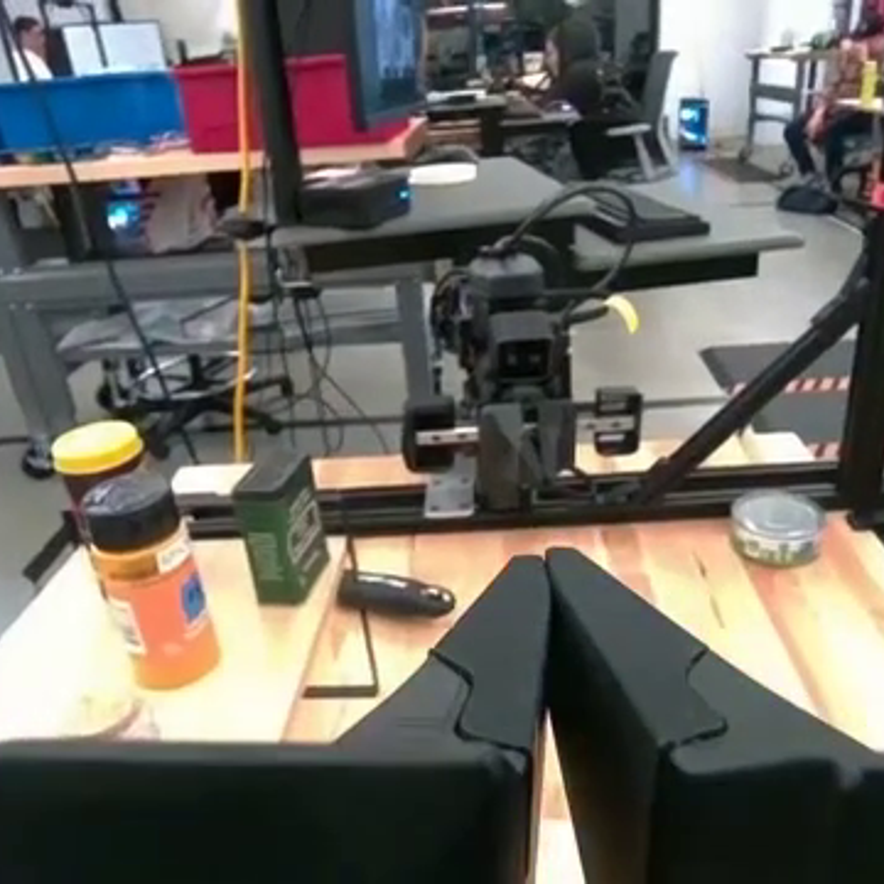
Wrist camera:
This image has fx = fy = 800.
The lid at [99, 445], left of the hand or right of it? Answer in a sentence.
With respect to the fingers, the lid at [99, 445] is located on the left.
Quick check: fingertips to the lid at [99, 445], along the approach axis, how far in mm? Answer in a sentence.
The axial distance from the jaws to the lid at [99, 445] is 343 mm.
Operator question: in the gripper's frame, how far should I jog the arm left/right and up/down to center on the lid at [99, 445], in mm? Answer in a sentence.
To center the lid at [99, 445] on the tool axis, the gripper moves 236 mm left and 101 mm down.
